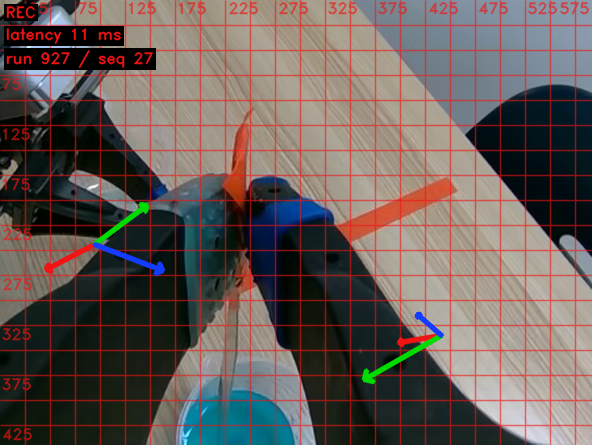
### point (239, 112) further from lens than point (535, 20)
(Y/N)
N.

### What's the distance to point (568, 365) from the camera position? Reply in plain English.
Relative to the camera, point (568, 365) sits at a depth of 0.505 metres.

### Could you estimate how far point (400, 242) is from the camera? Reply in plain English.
The estimated depth of point (400, 242) from the camera is 0.521 metres.

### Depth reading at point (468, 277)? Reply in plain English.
The camera sees point (468, 277) at a depth of 0.521 metres.

